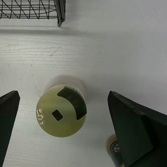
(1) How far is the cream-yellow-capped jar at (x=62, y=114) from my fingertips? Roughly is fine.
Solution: 2 centimetres
